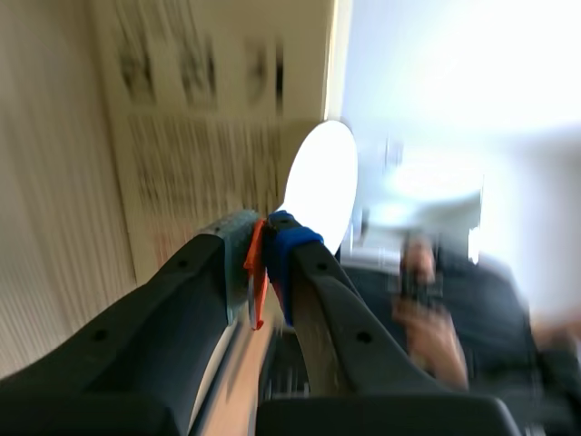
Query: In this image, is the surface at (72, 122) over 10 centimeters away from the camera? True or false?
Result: true
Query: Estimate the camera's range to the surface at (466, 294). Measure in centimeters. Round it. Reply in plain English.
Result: The camera sees the surface at (466, 294) at a depth of 94 centimeters.
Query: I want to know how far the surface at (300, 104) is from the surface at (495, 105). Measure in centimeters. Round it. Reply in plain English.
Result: From the surface at (300, 104) to the surface at (495, 105) it is 242 centimeters.
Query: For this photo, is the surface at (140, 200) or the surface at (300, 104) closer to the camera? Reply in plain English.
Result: Of the two, the surface at (140, 200) and the surface at (300, 104), the one nearest the camera is the surface at (300, 104).
